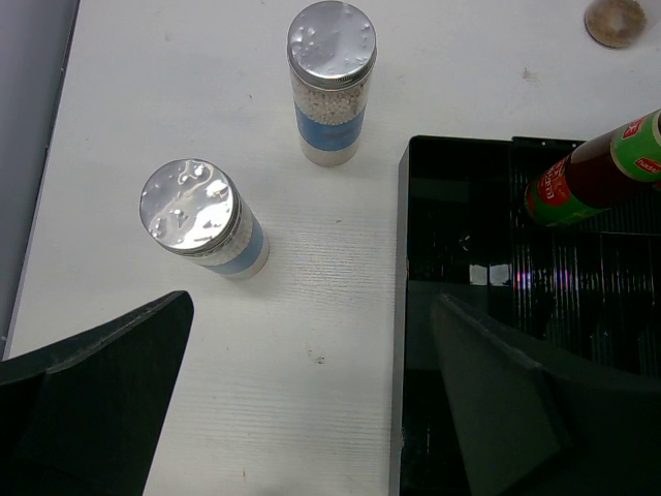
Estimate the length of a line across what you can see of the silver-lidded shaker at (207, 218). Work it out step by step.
True span ≈ 5.4 cm
Edges: (187, 258), (228, 177)
Span in the image = sqrt((228 - 187)^2 + (258 - 177)^2) = 91 px
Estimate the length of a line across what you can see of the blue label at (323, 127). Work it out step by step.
True span ≈ 5.2 cm
Edges: (297, 126), (359, 130)
Span in the image = sqrt((359 - 297)^2 + (130 - 126)^2) = 62 px
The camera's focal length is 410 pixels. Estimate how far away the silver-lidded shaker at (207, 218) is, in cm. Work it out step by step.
Depth = focal length * true span / span in the image = 410 * 5.4 / 91 = 24.3 cm
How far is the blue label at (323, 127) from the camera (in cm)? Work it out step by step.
Depth = focal length * true span / span in the image = 410 * 5.2 / 62 = 34.4 cm
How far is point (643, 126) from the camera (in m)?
0.241
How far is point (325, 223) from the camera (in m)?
0.387
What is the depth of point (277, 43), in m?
0.419
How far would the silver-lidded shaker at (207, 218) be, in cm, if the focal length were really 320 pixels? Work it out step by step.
Depth = focal length * true span / span in the image = 320 * 5.4 / 91 = 19.0 cm
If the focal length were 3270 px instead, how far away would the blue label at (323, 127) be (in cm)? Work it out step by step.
Depth = focal length * true span / span in the image = 3270 * 5.2 / 62 = 274.3 cm
